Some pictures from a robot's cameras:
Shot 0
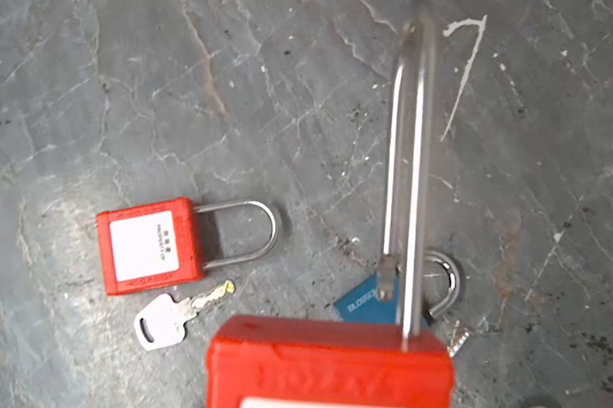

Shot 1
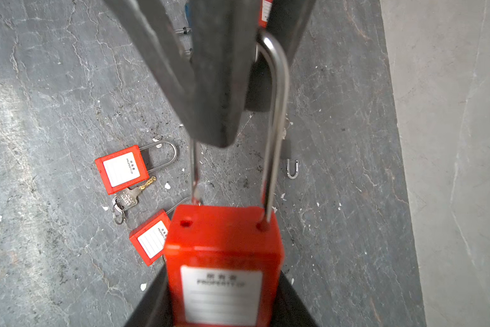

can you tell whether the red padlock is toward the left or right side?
Left.
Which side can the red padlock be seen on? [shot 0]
Left.
